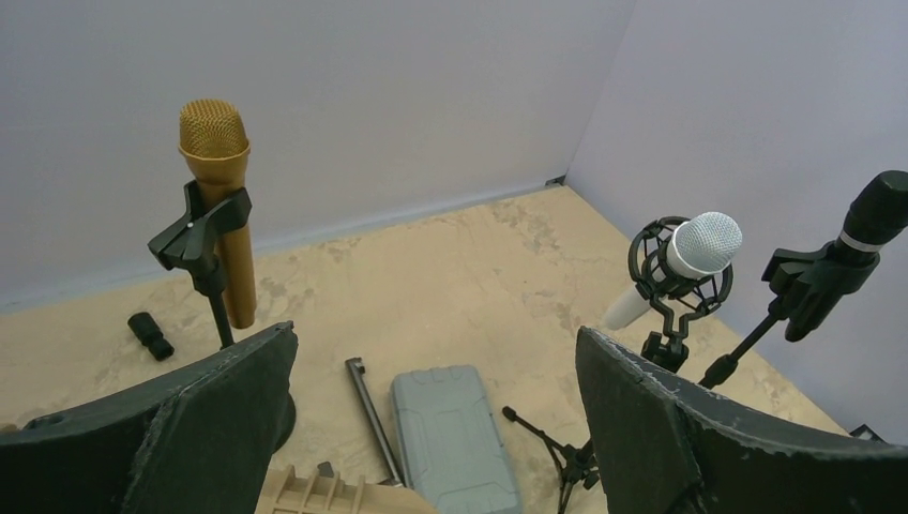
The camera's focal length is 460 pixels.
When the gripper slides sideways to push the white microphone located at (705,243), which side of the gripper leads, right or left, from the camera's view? Right
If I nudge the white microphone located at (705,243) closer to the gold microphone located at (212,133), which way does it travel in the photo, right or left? Left
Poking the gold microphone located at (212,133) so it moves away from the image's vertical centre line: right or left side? Right
